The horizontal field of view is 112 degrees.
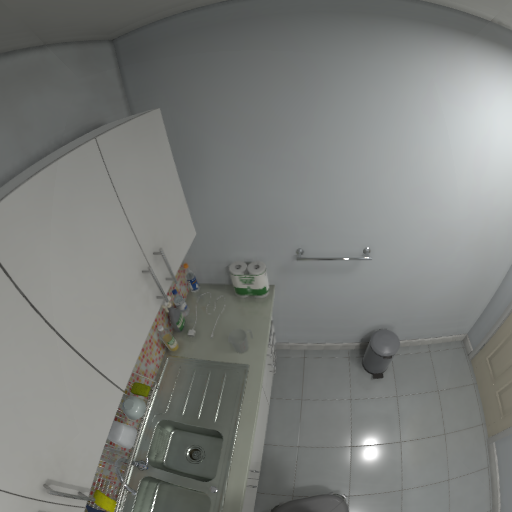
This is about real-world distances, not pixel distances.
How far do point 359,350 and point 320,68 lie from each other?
2172 millimetres

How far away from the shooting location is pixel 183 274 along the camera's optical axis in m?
1.73

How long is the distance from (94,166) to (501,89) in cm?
171.7

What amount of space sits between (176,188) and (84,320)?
67.2cm

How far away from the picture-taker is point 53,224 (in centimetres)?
45.4

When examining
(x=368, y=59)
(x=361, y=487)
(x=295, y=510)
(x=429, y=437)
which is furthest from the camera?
(x=429, y=437)

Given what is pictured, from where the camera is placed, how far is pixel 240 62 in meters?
0.90

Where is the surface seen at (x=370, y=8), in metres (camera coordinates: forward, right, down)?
(0.644, 0.462, -0.998)

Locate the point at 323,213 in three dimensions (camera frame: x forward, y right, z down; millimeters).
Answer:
(1340, 356, -224)

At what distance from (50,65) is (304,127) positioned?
109.0 centimetres

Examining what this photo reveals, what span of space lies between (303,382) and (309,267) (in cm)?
107.2

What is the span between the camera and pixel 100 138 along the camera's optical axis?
578mm

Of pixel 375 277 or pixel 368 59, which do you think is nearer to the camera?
pixel 368 59

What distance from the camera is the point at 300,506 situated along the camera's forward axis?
1.06 metres

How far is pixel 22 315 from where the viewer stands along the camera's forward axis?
1.191 ft

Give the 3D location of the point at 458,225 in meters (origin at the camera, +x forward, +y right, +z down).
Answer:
(1.220, 1.198, -0.180)

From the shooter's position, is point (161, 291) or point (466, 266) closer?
point (161, 291)

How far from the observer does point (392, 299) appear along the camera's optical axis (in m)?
1.69

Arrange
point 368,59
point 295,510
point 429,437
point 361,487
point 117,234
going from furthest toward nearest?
point 429,437, point 361,487, point 295,510, point 368,59, point 117,234

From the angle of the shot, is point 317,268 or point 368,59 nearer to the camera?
point 368,59

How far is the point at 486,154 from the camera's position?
3.003 feet

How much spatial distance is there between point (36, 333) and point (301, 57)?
1.26 meters

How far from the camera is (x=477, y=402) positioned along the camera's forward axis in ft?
4.70
